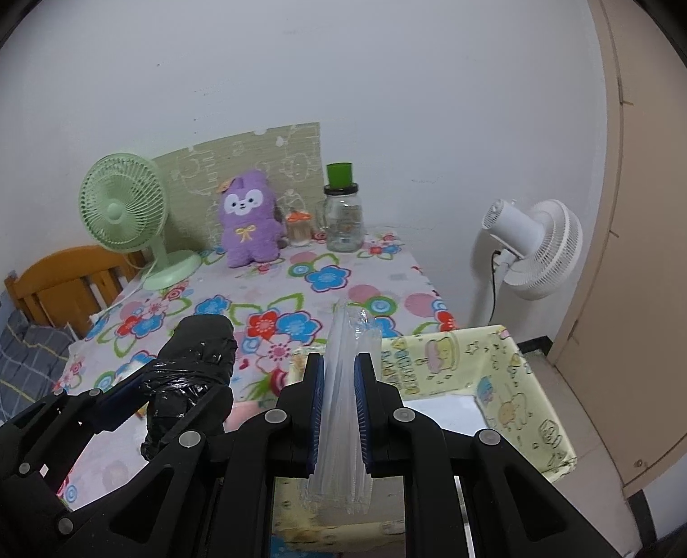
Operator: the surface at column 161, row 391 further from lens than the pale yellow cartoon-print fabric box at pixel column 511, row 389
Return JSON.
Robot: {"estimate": false}
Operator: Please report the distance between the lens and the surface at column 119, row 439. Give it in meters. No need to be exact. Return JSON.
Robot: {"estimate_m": 0.22}
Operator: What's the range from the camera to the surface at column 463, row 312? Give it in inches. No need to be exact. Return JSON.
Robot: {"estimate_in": 37}
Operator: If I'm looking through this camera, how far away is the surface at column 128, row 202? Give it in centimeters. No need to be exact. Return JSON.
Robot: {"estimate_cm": 40}
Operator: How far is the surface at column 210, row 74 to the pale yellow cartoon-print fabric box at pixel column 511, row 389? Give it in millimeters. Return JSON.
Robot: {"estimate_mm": 799}
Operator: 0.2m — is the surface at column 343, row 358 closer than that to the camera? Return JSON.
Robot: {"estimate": true}
